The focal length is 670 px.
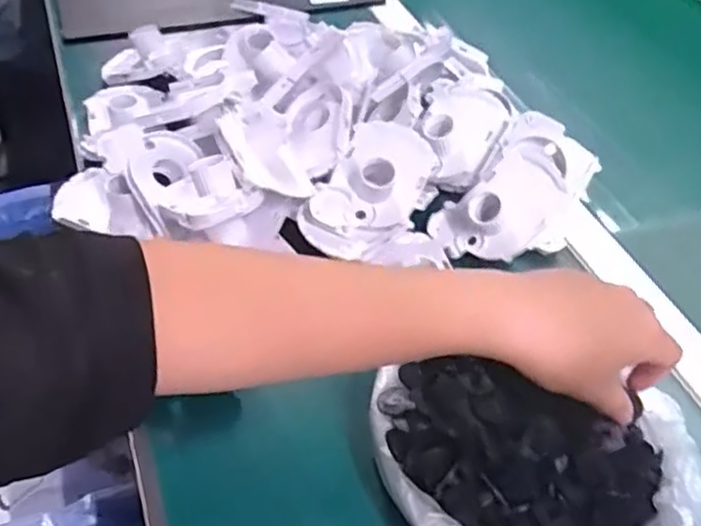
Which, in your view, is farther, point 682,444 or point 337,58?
point 337,58

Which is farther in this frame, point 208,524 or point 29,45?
point 29,45

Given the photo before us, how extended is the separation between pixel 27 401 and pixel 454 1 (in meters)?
1.65

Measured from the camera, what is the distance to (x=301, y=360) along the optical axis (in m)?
0.33

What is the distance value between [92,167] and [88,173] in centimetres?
1.4

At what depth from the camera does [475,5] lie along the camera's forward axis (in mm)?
1701

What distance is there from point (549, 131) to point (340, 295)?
27.9cm

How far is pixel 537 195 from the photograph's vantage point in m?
0.49

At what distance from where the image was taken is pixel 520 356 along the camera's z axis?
31.8 centimetres

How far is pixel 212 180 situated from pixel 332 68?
0.555 feet

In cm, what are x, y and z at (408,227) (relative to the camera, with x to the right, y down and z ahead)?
(4.3, -2.6, 50.1)

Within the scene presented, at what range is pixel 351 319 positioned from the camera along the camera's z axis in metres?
0.32

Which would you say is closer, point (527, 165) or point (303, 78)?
point (527, 165)

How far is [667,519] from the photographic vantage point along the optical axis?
1.157 ft

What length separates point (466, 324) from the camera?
30.9 cm

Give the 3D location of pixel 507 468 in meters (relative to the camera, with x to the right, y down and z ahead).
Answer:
(0.084, 0.110, 0.358)

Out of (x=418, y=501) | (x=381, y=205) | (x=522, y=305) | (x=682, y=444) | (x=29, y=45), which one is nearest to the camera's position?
(x=522, y=305)

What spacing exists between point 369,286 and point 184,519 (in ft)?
0.58

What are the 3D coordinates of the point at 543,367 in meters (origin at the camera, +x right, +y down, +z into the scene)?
(0.093, 0.050, 0.322)

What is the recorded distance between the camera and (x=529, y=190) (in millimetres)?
498

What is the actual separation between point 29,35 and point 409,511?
3.520 ft

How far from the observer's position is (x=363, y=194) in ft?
1.59

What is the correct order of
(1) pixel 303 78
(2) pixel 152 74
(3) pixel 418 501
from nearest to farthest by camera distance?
1. (3) pixel 418 501
2. (1) pixel 303 78
3. (2) pixel 152 74
